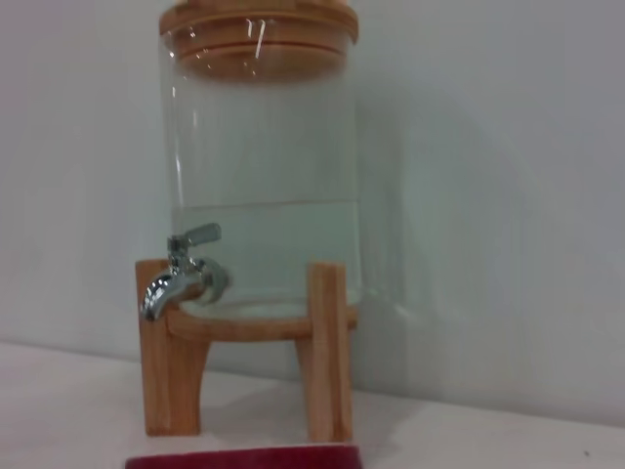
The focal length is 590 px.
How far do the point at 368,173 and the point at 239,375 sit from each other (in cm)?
27.0

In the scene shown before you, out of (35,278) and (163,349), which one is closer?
(163,349)

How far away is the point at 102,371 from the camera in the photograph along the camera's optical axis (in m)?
0.694

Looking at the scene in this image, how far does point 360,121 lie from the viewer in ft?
1.829

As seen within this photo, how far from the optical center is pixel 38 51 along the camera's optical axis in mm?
780

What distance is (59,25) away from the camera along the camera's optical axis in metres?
0.755

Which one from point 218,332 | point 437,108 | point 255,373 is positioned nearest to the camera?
point 218,332

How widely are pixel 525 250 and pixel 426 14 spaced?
0.221m

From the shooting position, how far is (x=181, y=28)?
412 mm

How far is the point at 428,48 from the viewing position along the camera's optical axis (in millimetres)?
519

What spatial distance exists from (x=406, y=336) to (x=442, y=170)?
0.158 meters

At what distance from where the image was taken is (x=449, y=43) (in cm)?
50.9

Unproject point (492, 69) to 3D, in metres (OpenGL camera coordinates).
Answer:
(0.144, 0.139, -0.494)

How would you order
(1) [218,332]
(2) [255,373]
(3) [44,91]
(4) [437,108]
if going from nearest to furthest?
(1) [218,332], (4) [437,108], (2) [255,373], (3) [44,91]

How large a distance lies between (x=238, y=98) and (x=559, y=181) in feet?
0.856

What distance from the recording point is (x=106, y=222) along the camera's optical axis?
2.450 ft

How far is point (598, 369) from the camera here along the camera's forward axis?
0.473 m

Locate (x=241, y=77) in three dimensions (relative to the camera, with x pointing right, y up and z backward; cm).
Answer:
(-5.3, 11.0, -40.7)

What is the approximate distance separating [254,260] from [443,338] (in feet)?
0.698

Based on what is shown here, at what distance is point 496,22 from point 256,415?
391mm

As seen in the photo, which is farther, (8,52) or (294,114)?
(8,52)

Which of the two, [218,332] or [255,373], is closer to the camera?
[218,332]

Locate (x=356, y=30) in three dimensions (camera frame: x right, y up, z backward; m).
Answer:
(0.029, 0.158, -0.454)
